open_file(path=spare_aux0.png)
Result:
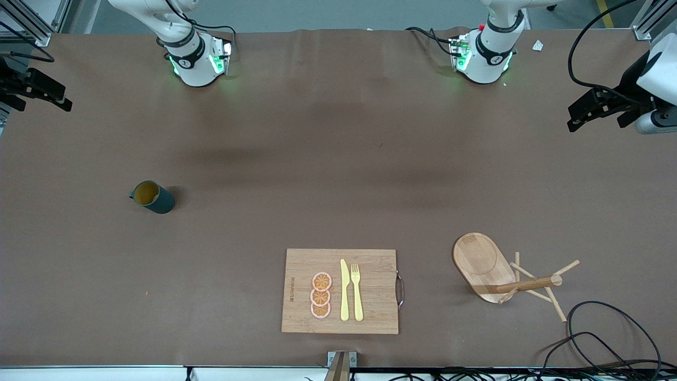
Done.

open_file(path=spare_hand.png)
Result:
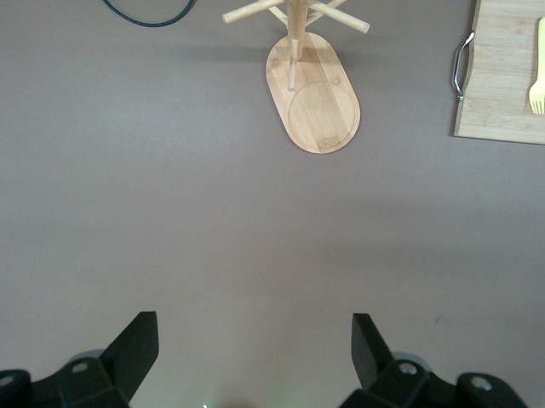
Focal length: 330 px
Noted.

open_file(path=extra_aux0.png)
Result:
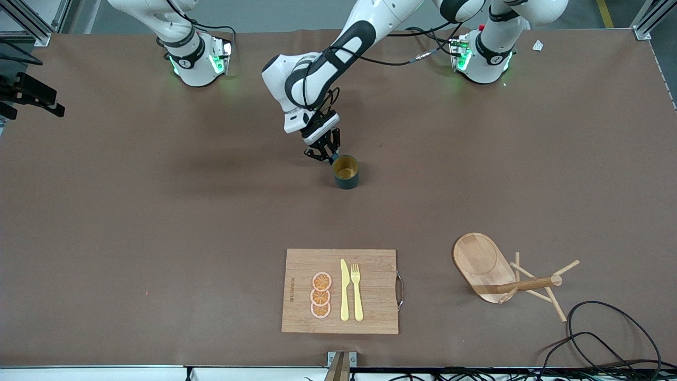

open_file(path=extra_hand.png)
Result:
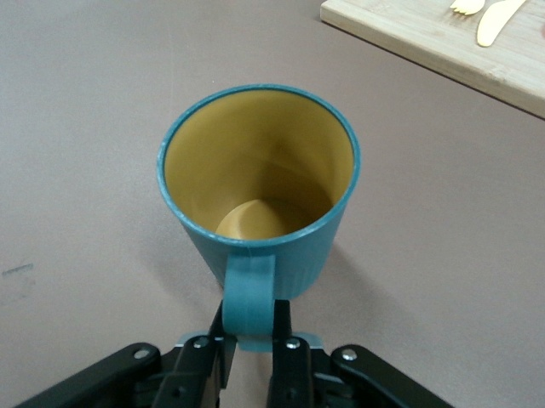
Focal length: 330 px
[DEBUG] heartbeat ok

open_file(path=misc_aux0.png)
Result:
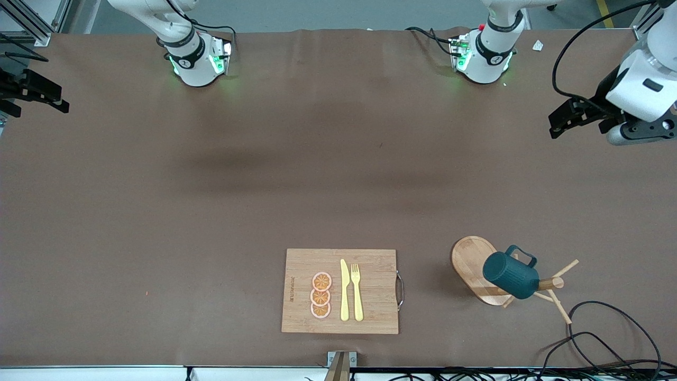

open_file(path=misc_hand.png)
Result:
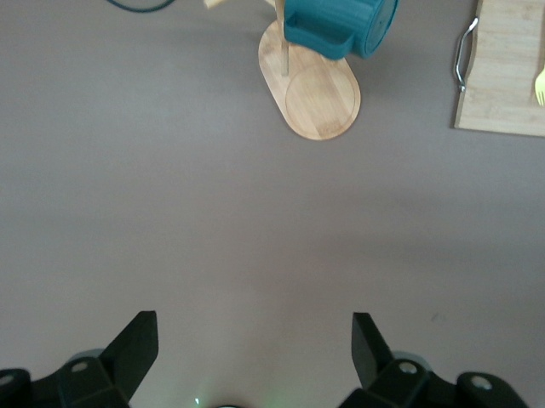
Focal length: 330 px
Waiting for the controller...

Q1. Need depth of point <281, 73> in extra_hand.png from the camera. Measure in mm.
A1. 315

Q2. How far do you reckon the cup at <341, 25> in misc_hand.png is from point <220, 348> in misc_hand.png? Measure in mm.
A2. 611

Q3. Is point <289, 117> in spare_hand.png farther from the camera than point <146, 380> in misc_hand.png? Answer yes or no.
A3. no

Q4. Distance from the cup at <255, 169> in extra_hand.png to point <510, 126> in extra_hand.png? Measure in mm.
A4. 217

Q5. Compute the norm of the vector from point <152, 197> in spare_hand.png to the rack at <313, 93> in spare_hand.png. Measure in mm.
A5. 361

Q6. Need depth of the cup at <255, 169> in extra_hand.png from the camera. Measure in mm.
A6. 200

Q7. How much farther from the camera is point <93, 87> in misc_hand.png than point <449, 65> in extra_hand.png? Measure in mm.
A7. 300

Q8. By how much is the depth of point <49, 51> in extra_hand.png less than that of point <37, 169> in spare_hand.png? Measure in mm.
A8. 278

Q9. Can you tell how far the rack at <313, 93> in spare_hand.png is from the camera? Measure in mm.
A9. 589

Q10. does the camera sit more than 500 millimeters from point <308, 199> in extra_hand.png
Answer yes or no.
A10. no

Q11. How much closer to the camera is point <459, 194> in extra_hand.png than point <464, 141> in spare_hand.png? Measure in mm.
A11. 371

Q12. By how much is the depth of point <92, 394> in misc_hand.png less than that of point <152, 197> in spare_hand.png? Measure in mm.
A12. 546

